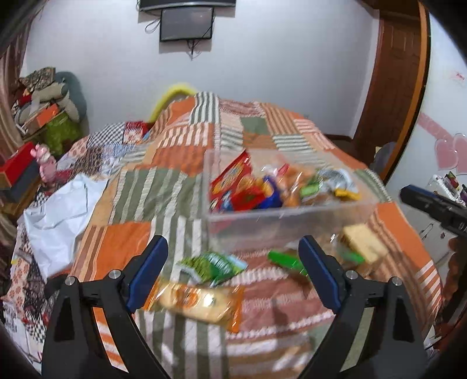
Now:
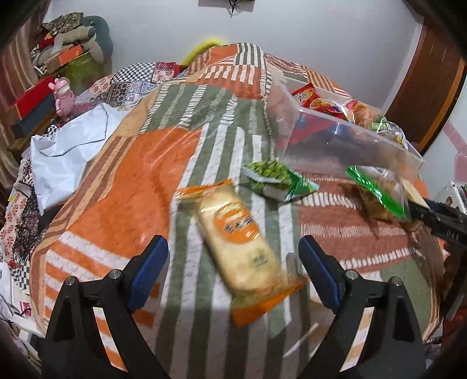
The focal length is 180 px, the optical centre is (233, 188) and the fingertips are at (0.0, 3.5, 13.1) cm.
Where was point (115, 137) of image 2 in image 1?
[91, 225]
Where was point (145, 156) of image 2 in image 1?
[115, 249]
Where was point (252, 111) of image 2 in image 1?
[195, 192]
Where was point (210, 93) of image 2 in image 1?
[158, 179]
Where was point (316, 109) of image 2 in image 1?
[238, 196]
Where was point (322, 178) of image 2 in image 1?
[254, 254]
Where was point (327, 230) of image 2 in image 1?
[251, 303]
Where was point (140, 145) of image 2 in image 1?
[109, 237]
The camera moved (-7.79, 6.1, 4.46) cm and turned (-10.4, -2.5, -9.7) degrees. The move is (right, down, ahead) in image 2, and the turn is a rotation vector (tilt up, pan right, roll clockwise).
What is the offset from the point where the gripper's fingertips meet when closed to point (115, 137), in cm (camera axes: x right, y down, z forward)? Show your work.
Same point in image 1: (91, 225)
Lens distortion: too large to triangulate
Depth by eye ≈ 23.5 cm
Right of the camera ≈ -19.0 cm
Down from the camera ≈ -8.3 cm
Offset = (right, down, depth) − fingertips = (-19.0, -8.3, 23.5) − (0.0, 3.5, 13.1) = (-19.0, -11.8, 10.4) cm
Between the fingers? no
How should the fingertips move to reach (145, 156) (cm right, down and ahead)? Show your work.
Same point in image 1: (115, 249)
Lens distortion: too large to triangulate
Depth by eye ≈ 20.4 cm
Right of the camera ≈ -11.0 cm
Down from the camera ≈ -4.0 cm
Offset = (right, down, depth) − fingertips = (-11.0, -4.0, 20.4) − (0.0, 3.5, 13.1) = (-11.0, -7.5, 7.3) cm
Between the fingers? no
